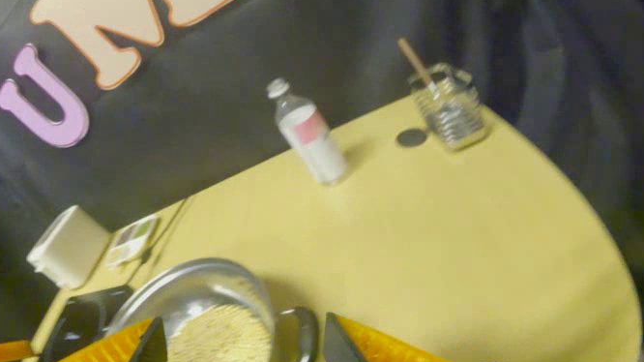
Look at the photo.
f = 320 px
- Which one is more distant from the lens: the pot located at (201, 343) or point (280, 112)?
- Point (280, 112)
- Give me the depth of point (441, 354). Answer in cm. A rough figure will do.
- 21 centimeters
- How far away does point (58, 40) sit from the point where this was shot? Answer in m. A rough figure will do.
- 0.40 meters
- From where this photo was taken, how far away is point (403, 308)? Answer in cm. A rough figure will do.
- 27 centimeters
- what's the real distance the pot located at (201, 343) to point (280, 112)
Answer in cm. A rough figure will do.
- 35 centimeters
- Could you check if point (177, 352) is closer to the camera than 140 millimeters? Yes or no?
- No
